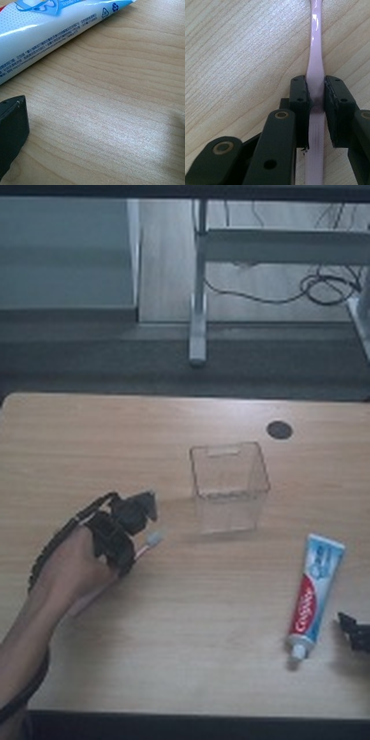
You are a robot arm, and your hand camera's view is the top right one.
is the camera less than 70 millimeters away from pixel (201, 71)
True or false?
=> False
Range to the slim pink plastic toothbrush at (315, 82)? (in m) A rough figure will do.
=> 0.09 meters
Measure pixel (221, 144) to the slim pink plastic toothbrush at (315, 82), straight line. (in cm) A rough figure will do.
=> 6 centimeters
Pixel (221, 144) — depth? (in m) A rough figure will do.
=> 0.07 meters
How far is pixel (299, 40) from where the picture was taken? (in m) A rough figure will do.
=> 0.10 meters
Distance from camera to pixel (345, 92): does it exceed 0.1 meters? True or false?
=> False
